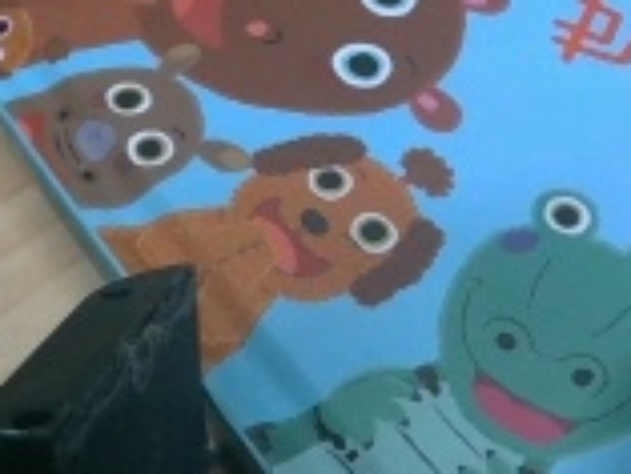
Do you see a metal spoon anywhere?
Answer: No, I don't see a metal spoon.
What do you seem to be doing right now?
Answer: Probably handling a picture book or board
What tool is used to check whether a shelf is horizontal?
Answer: A spirit level
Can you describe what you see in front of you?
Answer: I see a flat, light blue item printed with cartoon animals, including a brown dog-like one and a green one with a pink mouth. It is on a pale, wood-like surface. A dark gripper part is at the lower left, by the item's edge.
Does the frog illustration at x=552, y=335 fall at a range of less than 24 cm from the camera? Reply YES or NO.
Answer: YES
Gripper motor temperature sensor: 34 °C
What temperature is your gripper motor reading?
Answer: 34 °C
